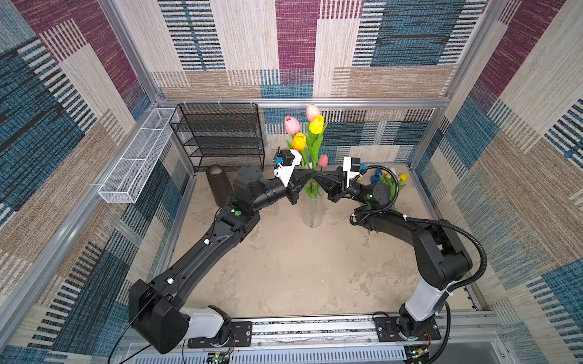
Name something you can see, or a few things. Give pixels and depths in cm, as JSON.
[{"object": "black wire shelf rack", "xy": [228, 136], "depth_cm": 113.0}, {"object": "white wire mesh basket", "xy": [123, 182], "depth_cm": 71.4}, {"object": "aluminium frame crossbar", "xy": [440, 102], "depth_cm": 99.2}]
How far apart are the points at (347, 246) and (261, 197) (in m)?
0.526
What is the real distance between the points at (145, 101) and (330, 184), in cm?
79.5
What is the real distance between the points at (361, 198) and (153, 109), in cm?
85.9
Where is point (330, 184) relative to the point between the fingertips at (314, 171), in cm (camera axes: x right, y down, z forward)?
5.5, 3.4, 5.4
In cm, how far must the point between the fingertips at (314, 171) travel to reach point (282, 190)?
11.6
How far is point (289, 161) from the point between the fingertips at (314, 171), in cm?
12.5
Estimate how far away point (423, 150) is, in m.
1.192
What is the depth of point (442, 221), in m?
0.528
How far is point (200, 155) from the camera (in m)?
1.174
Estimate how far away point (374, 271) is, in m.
0.881
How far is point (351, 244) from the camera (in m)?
0.951
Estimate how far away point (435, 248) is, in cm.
49.6
